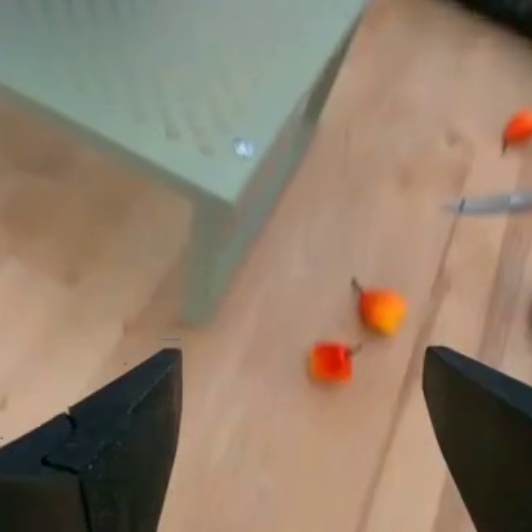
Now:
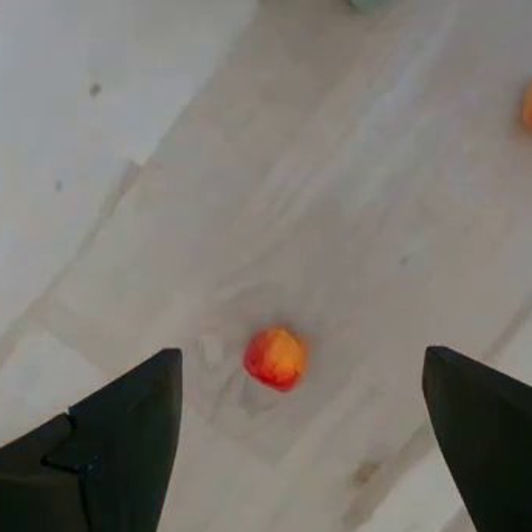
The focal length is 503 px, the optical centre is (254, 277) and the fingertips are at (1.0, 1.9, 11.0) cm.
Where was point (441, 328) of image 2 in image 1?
out of view
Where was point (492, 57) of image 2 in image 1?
[281, 341]
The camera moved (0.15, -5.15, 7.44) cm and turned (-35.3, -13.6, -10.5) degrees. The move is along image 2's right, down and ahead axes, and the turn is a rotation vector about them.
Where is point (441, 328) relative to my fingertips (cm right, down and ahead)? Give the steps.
Match in image 1: out of view, so can't triangulate
Depth by eye ~ 24.6 cm
Right of the camera = (x - centre x) * depth / focal length = (441 - 254) * 24.6 / 503 = 9.1 cm
Down from the camera = (y - centre y) * depth / focal length = (328 - 277) * 24.6 / 503 = 2.5 cm
From the fingertips = (right, down, depth) - fingertips = (9.1, 2.5, 24.6) - (1.0, 1.9, 11.0) = (8.1, 0.6, 13.6) cm
If I closed now, would that point be between the fingertips? no
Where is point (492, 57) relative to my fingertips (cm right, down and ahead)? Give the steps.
Match in image 1: (281, 341)
Lens distortion: small
With the camera's turn undone = (281, 341) rotated by (35.3, 13.6, 10.5) degrees = (437, 23)
Disparity in x = 437 - 492 = -55 px
Pixels from centre = 437 - 254 = 183 px
Depth = (focal length * move right - pixels from centre * move ahead) / disparity = (503 * 0.15 - 183 * 7.44) / (-55) = (75.45 - 1361.52) / (-55) = -1286.07 / (-55) = 23.4 cm
Right of the camera ~ 11.2 cm
Down from the camera ~ -10.3 cm
From the fingertips = (right, down, depth) - fingertips = (11.2, -10.3, 23.4) - (1.0, 1.9, 11.0) = (10.2, -12.2, 12.4) cm
If I closed now, would that point be between the fingertips? no
